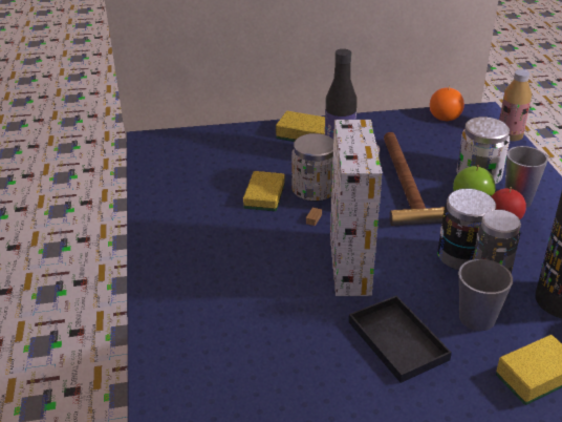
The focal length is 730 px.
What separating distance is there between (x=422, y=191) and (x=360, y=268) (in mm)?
330

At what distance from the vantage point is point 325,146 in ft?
4.284

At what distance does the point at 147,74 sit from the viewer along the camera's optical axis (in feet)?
5.222

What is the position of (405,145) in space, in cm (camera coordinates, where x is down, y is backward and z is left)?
(-13.7, -150.6, -25.9)

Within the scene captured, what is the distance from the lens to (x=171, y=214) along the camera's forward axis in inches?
51.68

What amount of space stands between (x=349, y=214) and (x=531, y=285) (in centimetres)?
34.0

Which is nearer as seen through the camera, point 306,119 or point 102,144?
point 306,119

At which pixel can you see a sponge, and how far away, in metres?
[264, 191], 1.327 metres

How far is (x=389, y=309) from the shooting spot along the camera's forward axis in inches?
43.37

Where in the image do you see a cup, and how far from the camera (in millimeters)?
(479, 303), 1025 millimeters

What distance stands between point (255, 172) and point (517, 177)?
48.1 centimetres

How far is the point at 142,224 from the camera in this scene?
129.1cm

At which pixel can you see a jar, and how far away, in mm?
(484, 146), 1324 mm

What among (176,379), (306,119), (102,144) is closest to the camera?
(176,379)

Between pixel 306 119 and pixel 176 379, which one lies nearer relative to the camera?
pixel 176 379

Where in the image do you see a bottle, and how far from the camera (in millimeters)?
(516, 105), 1471 millimeters

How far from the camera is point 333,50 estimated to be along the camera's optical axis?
1.631m

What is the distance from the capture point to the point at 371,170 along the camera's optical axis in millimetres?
1005

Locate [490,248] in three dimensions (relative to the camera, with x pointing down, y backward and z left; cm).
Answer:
(5.6, -107.5, -31.3)

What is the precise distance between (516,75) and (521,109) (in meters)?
0.073

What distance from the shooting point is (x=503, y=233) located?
1.055 m
